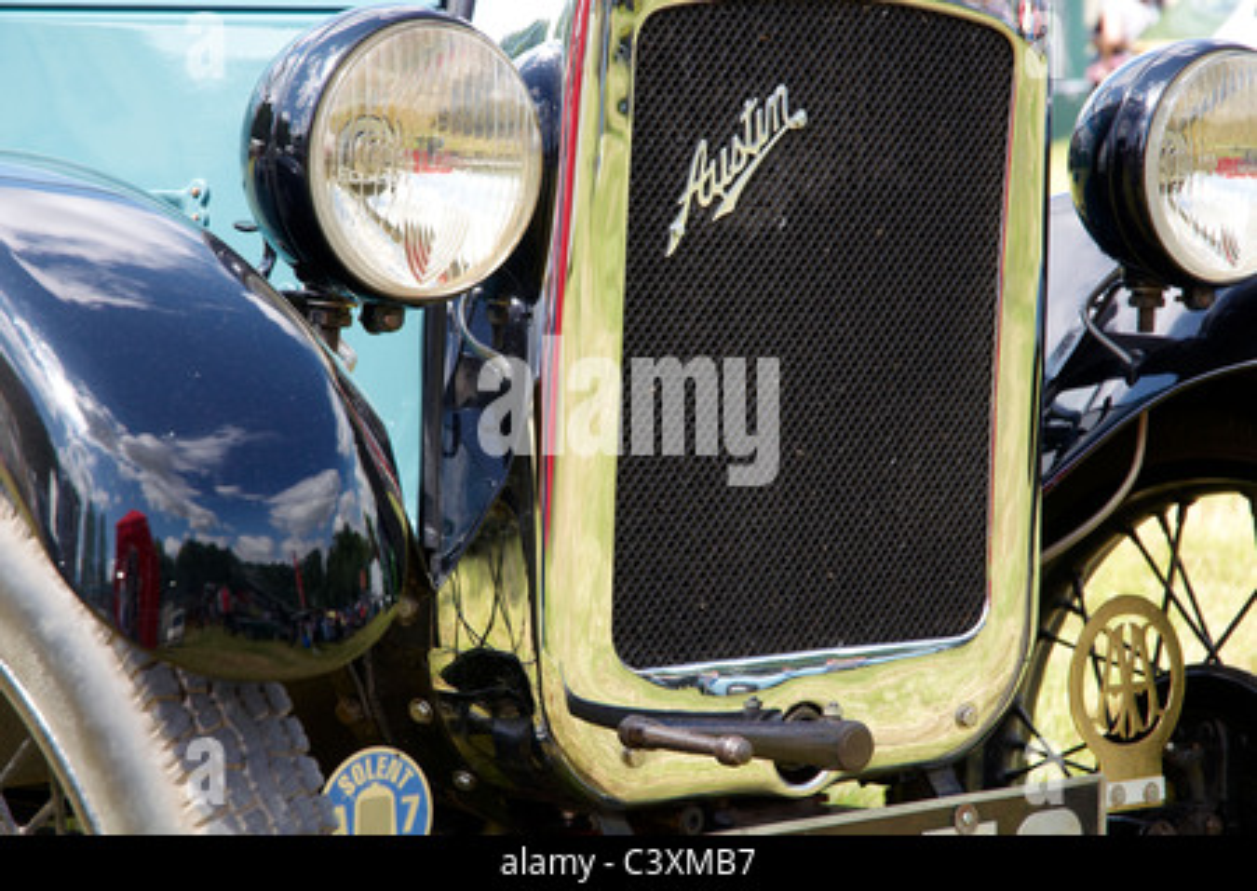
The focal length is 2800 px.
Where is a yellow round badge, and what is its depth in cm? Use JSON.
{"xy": [381, 794], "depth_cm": 175.9}
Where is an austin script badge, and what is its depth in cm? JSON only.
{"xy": [736, 160], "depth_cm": 180.7}
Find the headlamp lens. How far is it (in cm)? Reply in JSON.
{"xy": [425, 160], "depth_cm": 168.5}
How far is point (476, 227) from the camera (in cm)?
171.3
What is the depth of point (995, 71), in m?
1.923
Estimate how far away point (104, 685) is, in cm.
158.9
